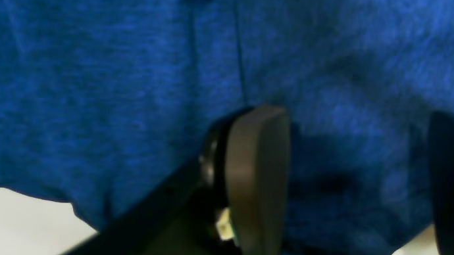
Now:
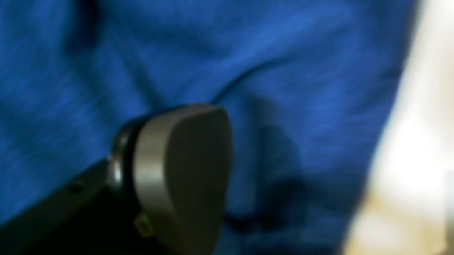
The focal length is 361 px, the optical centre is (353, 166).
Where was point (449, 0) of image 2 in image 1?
out of view
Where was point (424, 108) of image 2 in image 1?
out of view
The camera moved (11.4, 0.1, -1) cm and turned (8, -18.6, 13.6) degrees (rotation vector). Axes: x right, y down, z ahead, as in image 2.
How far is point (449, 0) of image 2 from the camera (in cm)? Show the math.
Same point in image 1: out of view, so can't triangulate
Depth by eye: about 12.7 cm
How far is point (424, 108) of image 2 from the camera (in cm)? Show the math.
Same point in image 1: out of view, so can't triangulate
Depth by eye: about 13.6 cm
